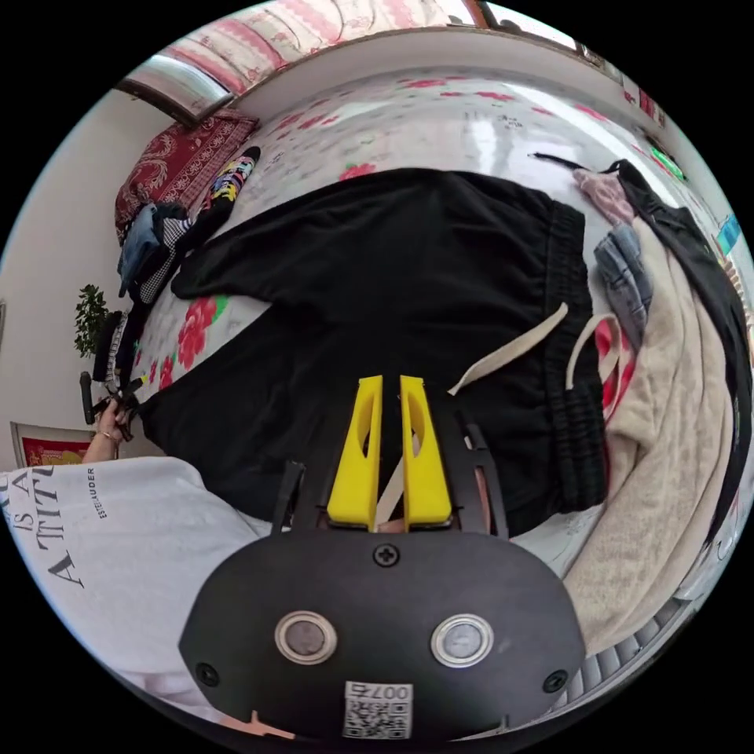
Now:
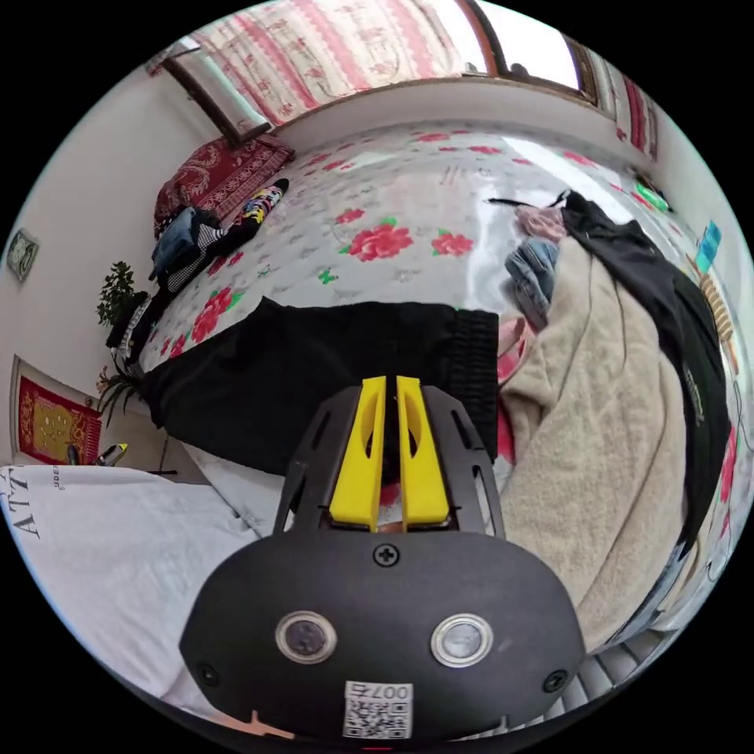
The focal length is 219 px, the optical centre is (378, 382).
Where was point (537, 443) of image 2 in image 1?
[634, 485]
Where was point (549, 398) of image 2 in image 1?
[651, 441]
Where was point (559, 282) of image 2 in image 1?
[657, 291]
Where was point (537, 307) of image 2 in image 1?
[634, 316]
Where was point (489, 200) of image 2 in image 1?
[535, 155]
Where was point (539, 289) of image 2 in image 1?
[638, 295]
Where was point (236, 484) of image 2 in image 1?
hidden
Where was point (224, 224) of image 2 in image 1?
[191, 211]
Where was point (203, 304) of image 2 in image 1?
[184, 314]
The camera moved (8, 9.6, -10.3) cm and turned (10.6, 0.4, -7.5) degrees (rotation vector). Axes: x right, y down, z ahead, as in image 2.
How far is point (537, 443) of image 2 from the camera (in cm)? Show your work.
Same point in image 1: (634, 485)
Lens distortion: too large to triangulate
Estimated depth ≈ 19.1 cm
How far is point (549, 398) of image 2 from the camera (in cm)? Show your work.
Same point in image 1: (651, 441)
Lens distortion: too large to triangulate
Estimated depth ≈ 19.3 cm
